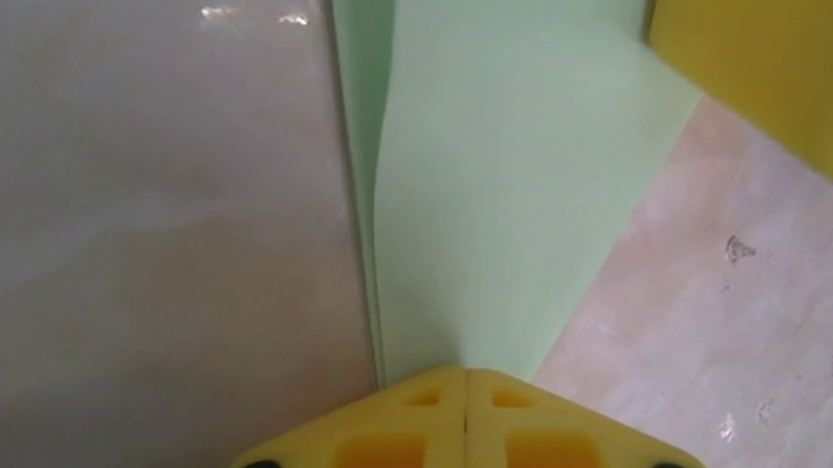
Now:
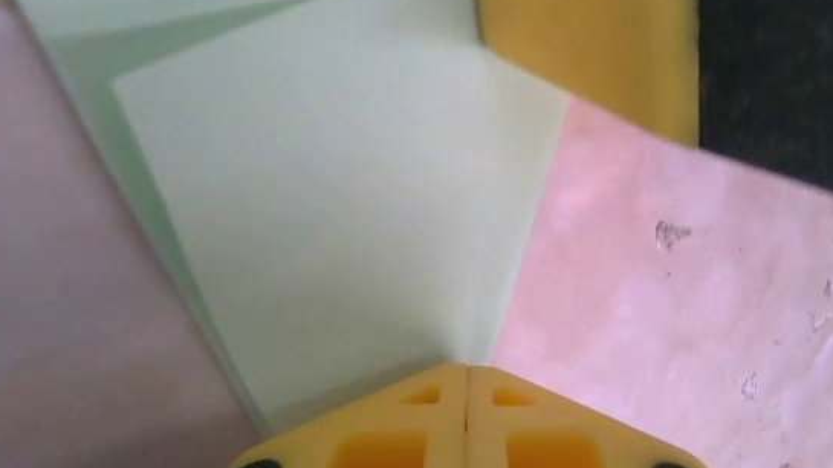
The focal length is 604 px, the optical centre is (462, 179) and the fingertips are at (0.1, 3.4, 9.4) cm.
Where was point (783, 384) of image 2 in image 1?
[793, 417]
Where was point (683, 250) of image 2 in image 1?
[745, 267]
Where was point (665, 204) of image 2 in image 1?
[742, 219]
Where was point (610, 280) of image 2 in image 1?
[679, 278]
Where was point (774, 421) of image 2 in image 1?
[777, 449]
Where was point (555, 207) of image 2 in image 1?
[654, 197]
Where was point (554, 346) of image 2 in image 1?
[618, 328]
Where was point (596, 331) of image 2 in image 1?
[656, 322]
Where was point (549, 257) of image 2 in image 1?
[637, 242]
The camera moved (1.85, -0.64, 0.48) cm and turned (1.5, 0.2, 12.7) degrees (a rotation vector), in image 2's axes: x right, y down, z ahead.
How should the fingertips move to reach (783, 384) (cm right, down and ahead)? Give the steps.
In image 1: (793, 417)
Lens distortion: small
Without the rotation = (793, 417) rotated by (-1.5, -0.2, -12.7) degrees = (840, 355)
Shift in x = 840 - 783 = 57 px
Pixels from centre = 840 - 462 = 378 px
Depth = (focal length * move right - pixels from centre * move ahead) / shift = (604 * 1.85 - 378 * 0.48) / 57 = (1117.4 - 181.44) / 57 = 935.96 / 57 = 16.4 cm
Right of the camera ≈ 8.8 cm
Down from the camera ≈ 5.7 cm
Offset = (right, down, depth) - fingertips = (8.8, 5.7, 16.4) - (0.1, 3.4, 9.4) = (8.7, 2.3, 7.0) cm
Would closing now pinch that exact spot? no
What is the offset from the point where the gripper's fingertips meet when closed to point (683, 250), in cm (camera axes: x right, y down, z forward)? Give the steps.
In image 1: (745, 267)
Lens distortion: small
Without the rotation = (745, 267) rotated by (-1.5, -0.2, -12.7) degrees = (757, 219)
Shift in x = 757 - 683 = 74 px
Pixels from centre = 757 - 462 = 295 px
Depth = (focal length * move right - pixels from centre * move ahead) / shift = (604 * 1.85 - 295 * 0.48) / 74 = (1117.4 - 141.6) / 74 = 975.8 / 74 = 13.2 cm
Right of the camera = (x - centre x) * depth / focal length = (683 - 462) * 13.2 / 604 = 4.8 cm
Down from the camera = (y - centre y) * depth / focal length = (250 - 179) * 13.2 / 604 = 1.6 cm
Offset = (right, down, depth) - fingertips = (4.8, 1.6, 13.2) - (0.1, 3.4, 9.4) = (4.7, -1.8, 3.8) cm
Would closing now pinch that exact spot? no
